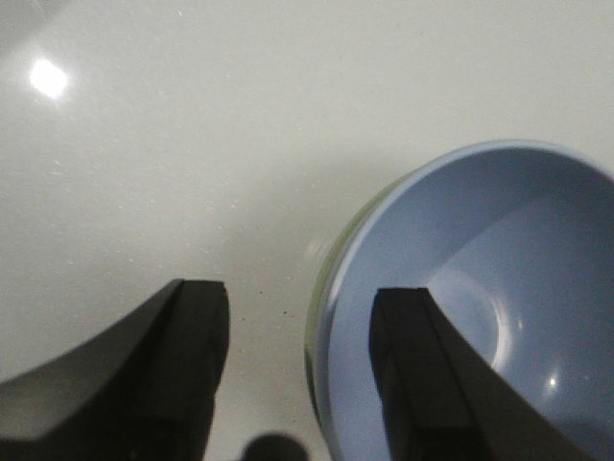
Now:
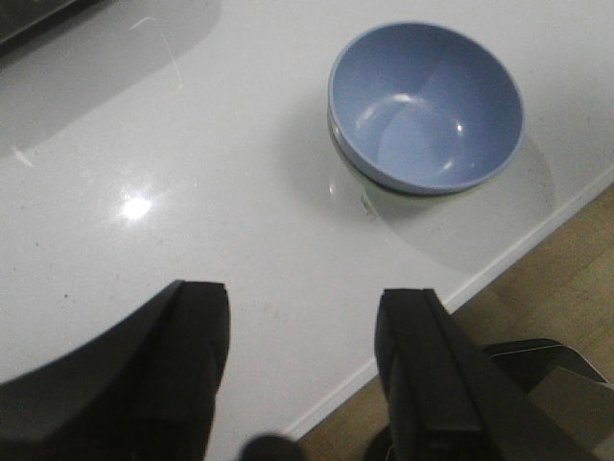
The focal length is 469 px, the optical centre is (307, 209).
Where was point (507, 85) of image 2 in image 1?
out of view
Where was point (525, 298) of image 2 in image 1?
hidden
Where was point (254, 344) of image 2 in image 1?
out of view
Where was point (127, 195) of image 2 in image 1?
out of view
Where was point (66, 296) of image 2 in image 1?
out of view
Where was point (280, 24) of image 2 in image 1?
[218, 22]
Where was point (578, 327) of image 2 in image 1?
hidden
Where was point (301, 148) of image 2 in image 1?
[244, 306]
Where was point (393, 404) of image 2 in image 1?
on the gripper
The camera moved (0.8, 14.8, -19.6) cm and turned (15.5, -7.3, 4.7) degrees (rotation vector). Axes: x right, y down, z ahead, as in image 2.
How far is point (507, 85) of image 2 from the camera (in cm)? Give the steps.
In image 1: out of view, so can't triangulate
Depth ≈ 32.9 cm
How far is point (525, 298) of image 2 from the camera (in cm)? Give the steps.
In image 1: hidden, so can't triangulate
Depth ≈ 107.2 cm
